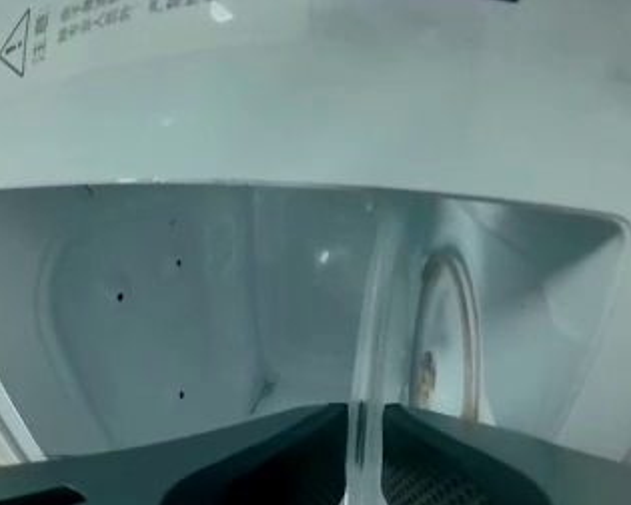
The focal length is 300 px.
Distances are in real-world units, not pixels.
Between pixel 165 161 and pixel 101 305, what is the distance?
17.0 cm

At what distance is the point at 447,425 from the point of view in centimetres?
7.6

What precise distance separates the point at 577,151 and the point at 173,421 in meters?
0.29

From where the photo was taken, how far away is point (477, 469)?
5.4cm

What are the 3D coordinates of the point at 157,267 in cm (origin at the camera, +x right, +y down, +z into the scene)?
(-11.6, 1.0, 21.6)

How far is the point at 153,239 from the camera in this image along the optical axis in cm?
21.0

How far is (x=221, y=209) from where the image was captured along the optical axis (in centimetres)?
27.8

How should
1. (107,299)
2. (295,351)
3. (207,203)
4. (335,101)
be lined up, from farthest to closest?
1. (295,351)
2. (207,203)
3. (107,299)
4. (335,101)

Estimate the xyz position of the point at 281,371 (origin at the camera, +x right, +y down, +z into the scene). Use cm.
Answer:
(-4.4, 14.5, 36.1)

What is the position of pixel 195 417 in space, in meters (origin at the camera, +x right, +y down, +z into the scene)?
(-0.112, 0.146, 0.251)

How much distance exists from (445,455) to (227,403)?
11.18 inches

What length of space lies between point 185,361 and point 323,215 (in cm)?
18.1

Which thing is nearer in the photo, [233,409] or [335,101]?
[335,101]

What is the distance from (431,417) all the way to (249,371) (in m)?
0.29

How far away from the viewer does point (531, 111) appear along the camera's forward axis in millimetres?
31

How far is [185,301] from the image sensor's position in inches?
9.70

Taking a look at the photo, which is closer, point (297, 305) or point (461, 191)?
point (461, 191)

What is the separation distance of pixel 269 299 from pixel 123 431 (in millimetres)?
193

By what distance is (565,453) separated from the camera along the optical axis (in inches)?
1.96

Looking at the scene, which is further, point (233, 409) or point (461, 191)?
point (233, 409)

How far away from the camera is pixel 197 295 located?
26.0 centimetres

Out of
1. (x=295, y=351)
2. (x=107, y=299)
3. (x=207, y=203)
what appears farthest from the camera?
(x=295, y=351)

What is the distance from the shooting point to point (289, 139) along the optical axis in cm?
4.0
